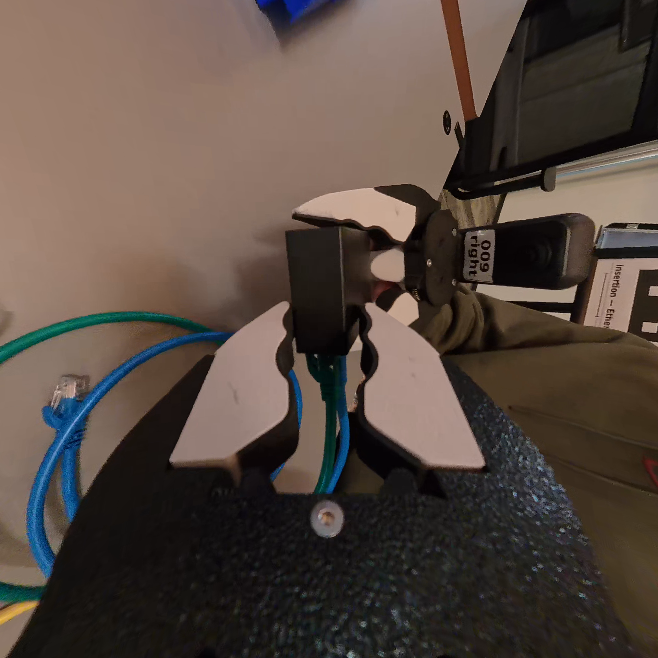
Input: I'm trying to tell which is farther from the camera, the spot at (603, 406) or the spot at (405, 221).
A. the spot at (603, 406)
B. the spot at (405, 221)
Output: A
Input: Determine whether the spot at (607, 509) is positioned farther from the camera than the spot at (467, 101).
A. Yes
B. No
Output: B
Input: Estimate the true distance between the spot at (432, 71) and the spot at (220, 420).
A. 0.557 meters
B. 0.786 meters
Output: A
Input: Say how far the spot at (467, 101) is from the spot at (61, 301).
A. 0.668 meters
B. 0.328 meters
Output: A
Input: I'd like to know the distance between the spot at (607, 509) and the spot at (603, 406).
A. 0.064 meters
B. 0.110 meters
C. 0.038 meters
Output: B
